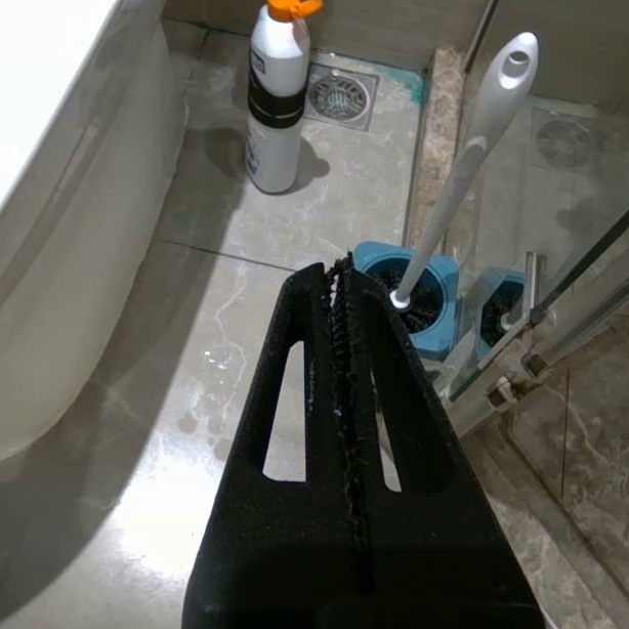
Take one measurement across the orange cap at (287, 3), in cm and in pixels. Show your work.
Actual size ≈ 5.6 cm
Opposite edges: (267, 3), (322, 3)
Size in pixels = 322 - 267 = 55 px
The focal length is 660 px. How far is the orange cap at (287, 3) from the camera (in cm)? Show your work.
Distance from the camera = focal length · actual size / size in pixels = 660 · 5.6 / 55 = 67.2 cm
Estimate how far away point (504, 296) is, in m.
0.49
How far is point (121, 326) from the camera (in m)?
0.78
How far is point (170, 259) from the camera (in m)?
0.82
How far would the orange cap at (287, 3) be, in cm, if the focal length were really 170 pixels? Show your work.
Distance from the camera = focal length · actual size / size in pixels = 170 · 5.6 / 55 = 17.3 cm
